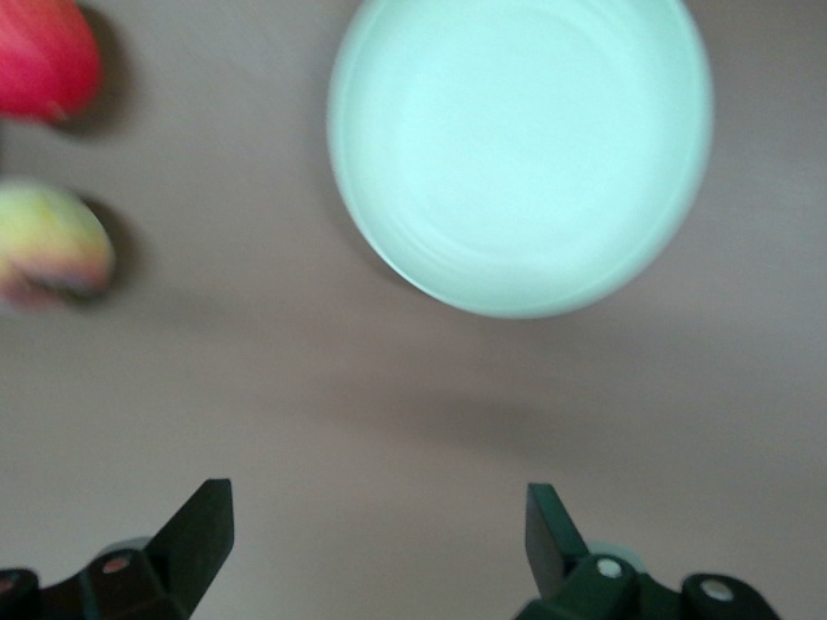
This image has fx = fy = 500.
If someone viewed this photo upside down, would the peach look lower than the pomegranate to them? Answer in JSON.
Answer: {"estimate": "no"}
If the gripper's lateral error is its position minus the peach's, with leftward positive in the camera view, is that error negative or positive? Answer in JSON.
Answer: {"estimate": "negative"}
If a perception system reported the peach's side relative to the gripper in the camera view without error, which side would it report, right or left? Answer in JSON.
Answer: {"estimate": "left"}
